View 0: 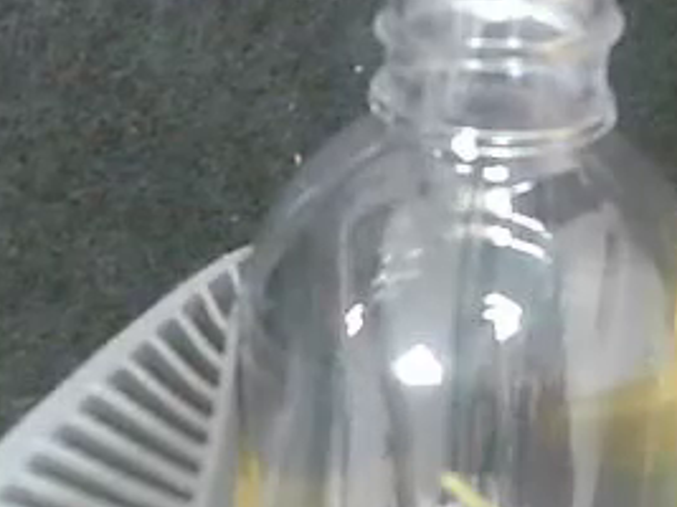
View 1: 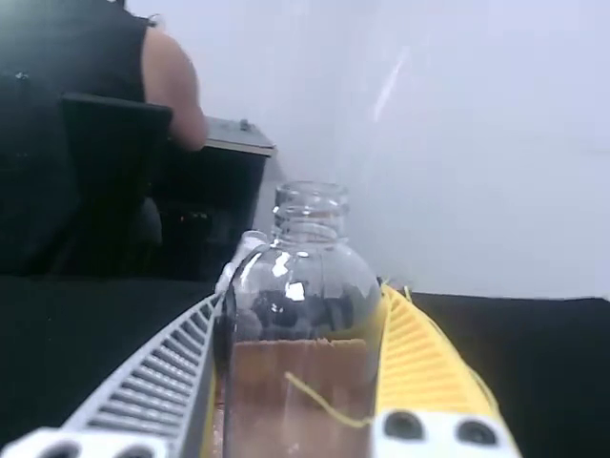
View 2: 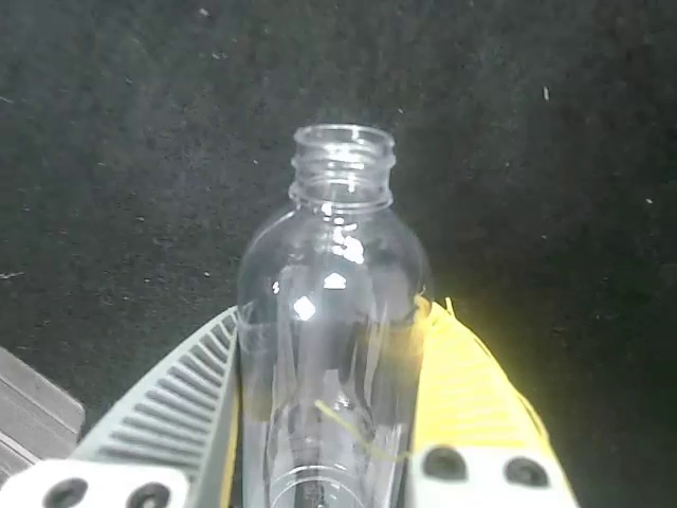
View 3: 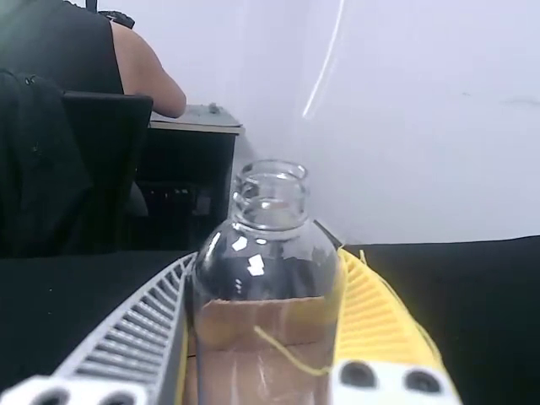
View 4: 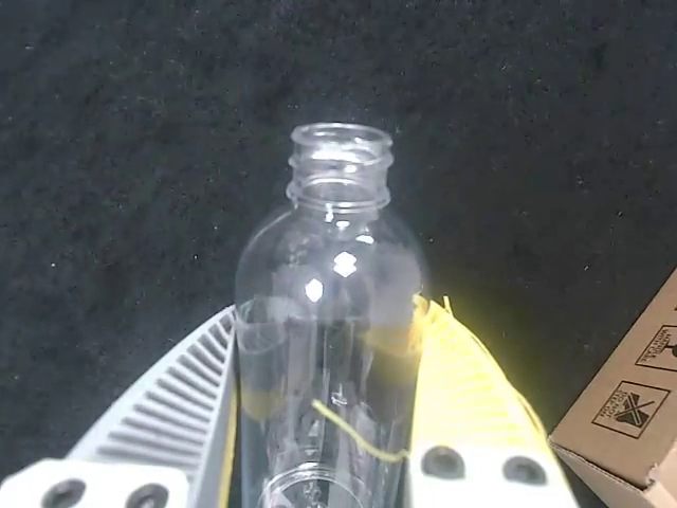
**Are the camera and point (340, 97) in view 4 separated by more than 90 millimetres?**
Yep.

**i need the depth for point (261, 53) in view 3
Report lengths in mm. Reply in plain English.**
From where the picture was taken, point (261, 53) in view 3 is about 1526 millimetres away.

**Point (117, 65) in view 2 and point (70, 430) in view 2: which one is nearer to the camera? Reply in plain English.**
Between point (117, 65) in view 2 and point (70, 430) in view 2, the one that comes first in depth is point (117, 65) in view 2.

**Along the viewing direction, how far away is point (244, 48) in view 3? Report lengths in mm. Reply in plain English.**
The distance from the camera to point (244, 48) in view 3 is 1536 millimetres.

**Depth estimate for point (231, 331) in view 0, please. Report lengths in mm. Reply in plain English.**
The distance between the camera and point (231, 331) in view 0 comes out to 115 millimetres.

